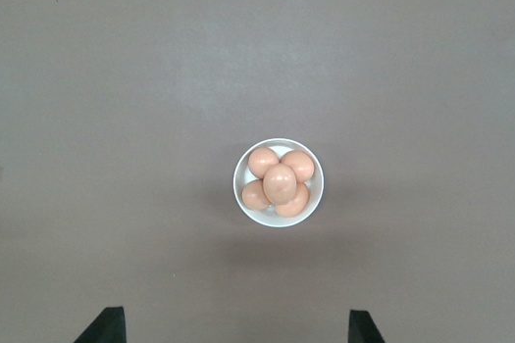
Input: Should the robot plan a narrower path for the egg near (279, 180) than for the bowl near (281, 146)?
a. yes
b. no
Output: a
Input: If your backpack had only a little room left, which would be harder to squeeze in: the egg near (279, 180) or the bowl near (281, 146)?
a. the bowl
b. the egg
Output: a
